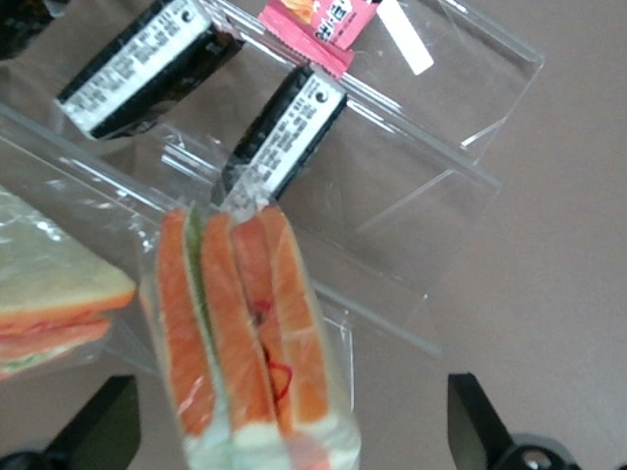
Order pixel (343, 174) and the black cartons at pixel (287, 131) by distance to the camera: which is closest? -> The closer one is the black cartons at pixel (287, 131).
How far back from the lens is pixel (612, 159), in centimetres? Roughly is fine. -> Roughly 37 cm.
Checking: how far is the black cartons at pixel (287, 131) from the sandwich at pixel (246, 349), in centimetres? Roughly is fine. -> Straight line: 10 cm.
